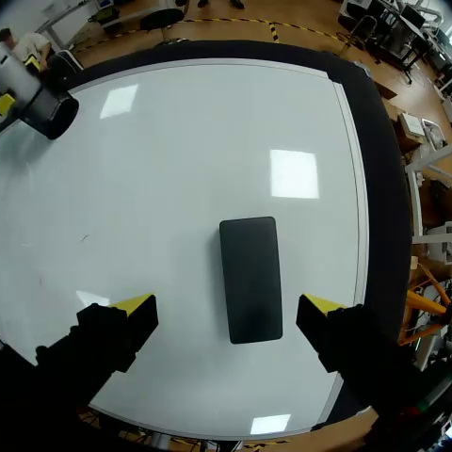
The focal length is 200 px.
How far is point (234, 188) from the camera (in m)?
0.20
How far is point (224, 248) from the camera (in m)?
0.16
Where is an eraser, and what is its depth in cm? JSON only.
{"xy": [250, 279], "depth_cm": 15.2}
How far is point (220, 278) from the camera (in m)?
0.19
